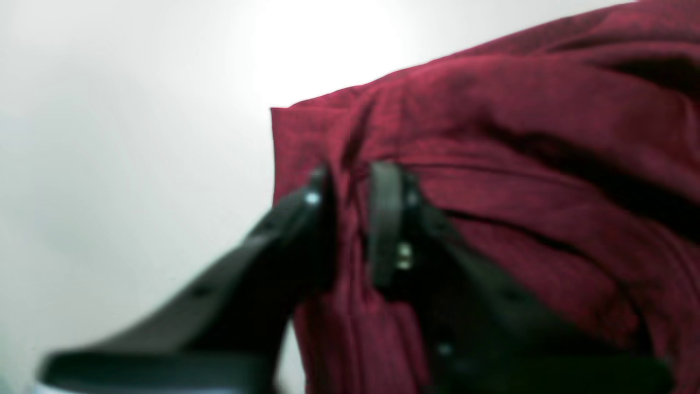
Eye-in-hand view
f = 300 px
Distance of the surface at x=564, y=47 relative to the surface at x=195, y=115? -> Best guess: 0.166 metres.
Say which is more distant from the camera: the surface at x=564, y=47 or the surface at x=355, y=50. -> The surface at x=355, y=50 is the farther one.
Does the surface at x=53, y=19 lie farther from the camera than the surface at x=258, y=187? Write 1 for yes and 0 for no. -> 1
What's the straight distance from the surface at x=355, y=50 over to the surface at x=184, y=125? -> Estimated: 0.094 metres.
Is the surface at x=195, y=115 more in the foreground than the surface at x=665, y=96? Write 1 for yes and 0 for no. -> 0
